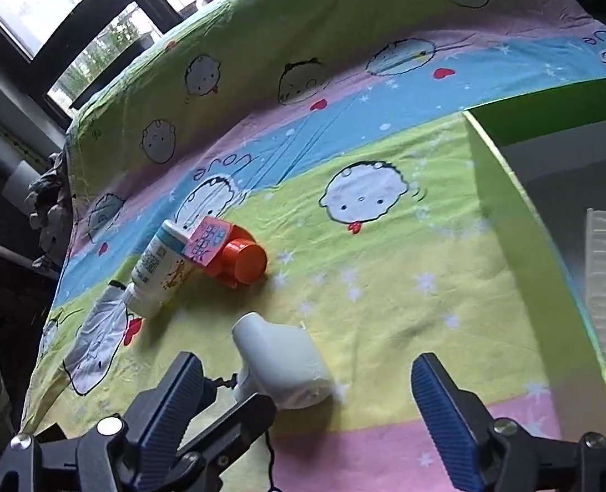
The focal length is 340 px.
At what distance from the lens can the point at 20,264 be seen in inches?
42.04

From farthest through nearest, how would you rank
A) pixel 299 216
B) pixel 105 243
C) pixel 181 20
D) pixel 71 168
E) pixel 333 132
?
1. pixel 181 20
2. pixel 71 168
3. pixel 105 243
4. pixel 333 132
5. pixel 299 216

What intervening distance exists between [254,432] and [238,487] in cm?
8.8

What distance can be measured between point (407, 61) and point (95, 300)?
21.47 inches

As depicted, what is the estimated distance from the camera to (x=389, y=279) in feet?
0.722

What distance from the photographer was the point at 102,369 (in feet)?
1.107

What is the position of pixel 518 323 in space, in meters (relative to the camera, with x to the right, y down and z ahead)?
(0.118, 0.041, 0.157)

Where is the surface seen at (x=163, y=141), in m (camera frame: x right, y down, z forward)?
(-0.252, -0.193, 0.564)

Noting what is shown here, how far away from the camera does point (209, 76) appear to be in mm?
510

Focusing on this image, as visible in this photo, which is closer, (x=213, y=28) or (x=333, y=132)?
(x=333, y=132)

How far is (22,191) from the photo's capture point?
917mm

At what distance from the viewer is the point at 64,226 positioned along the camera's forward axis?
2.255 feet

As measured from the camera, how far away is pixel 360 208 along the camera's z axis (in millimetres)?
273

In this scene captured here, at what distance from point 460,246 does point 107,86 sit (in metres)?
0.777

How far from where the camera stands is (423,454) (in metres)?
0.143

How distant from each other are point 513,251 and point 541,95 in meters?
0.098

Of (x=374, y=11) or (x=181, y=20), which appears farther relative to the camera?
(x=181, y=20)

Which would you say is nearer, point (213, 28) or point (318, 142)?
point (318, 142)

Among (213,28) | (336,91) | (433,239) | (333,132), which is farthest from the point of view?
(213,28)

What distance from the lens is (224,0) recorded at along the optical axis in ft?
1.592

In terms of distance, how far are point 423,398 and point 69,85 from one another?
166.8cm

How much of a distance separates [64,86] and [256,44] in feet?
4.039

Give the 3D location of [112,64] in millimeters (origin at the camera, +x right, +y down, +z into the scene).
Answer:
(-776, -756, 1094)
